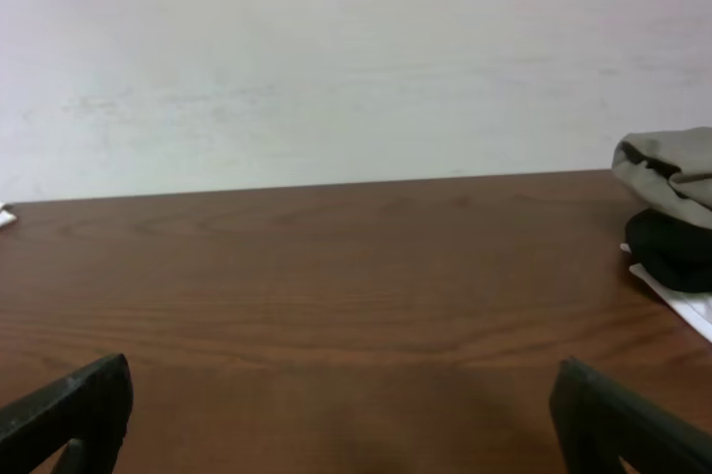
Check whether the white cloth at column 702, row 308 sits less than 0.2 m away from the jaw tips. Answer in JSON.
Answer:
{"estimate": false}
